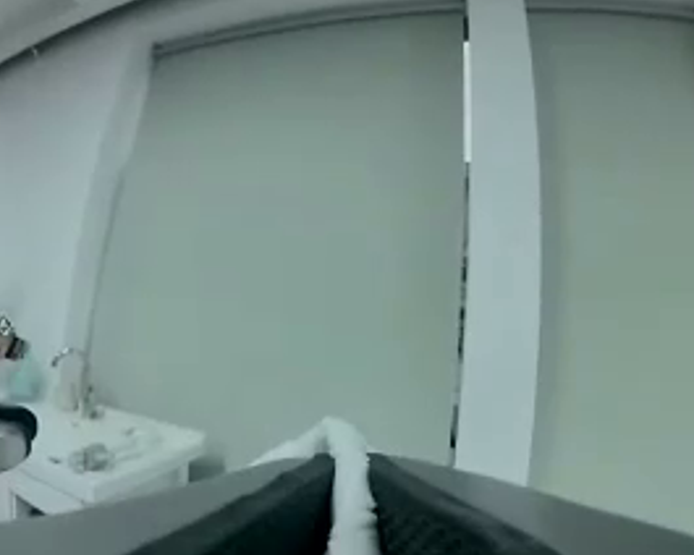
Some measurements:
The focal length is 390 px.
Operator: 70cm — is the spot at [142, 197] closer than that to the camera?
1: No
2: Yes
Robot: 1
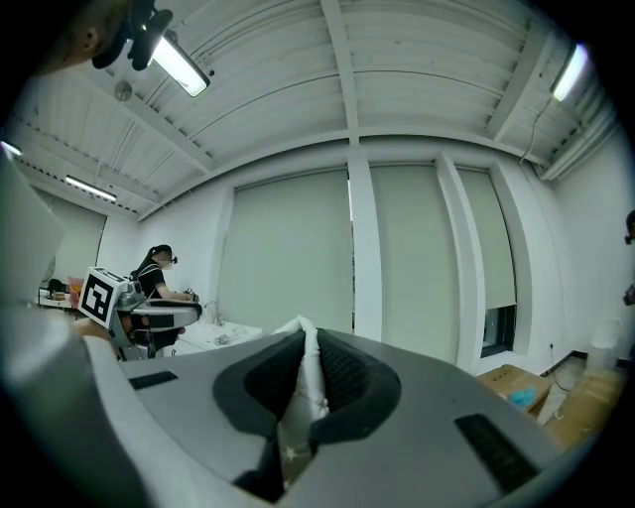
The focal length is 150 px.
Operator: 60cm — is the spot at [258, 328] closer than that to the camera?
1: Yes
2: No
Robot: 2
